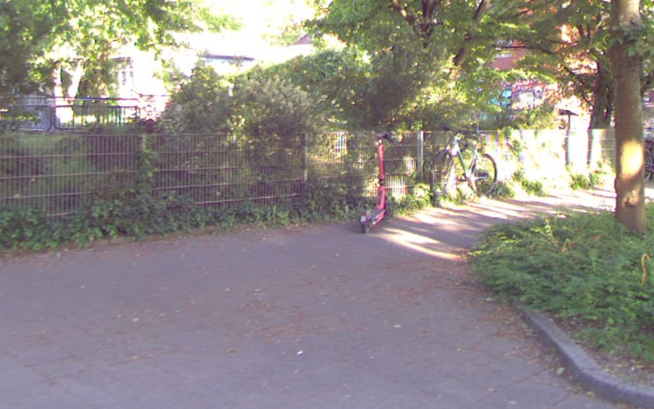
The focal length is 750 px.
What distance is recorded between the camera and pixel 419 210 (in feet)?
36.9

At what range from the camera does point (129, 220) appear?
8271mm

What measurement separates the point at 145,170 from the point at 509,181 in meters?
7.29

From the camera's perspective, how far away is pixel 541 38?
20.6 m

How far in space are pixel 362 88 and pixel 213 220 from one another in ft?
16.6

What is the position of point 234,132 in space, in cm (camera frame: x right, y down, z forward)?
(-116, -86, 931)

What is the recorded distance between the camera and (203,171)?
9.32 metres

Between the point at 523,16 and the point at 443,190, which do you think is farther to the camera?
the point at 523,16

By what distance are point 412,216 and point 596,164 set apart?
642 centimetres

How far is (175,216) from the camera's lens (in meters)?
8.75

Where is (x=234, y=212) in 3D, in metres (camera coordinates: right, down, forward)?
(-1.15, 0.09, 9.32)

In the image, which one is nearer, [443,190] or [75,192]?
[75,192]

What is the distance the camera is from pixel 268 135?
9602 millimetres

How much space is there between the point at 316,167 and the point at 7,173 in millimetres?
4140

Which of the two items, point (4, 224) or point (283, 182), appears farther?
point (283, 182)

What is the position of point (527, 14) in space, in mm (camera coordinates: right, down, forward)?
(4452, -4059, 16701)

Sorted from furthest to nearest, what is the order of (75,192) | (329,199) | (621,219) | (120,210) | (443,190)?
(443,190), (329,199), (75,192), (120,210), (621,219)

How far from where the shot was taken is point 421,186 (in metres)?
11.8

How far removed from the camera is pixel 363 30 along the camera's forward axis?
14.6 m

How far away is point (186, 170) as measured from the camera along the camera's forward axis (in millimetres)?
9061

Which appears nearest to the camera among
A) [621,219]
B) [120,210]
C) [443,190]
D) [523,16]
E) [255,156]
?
[621,219]

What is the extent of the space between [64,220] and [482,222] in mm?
5512

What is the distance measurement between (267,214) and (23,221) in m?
3.19
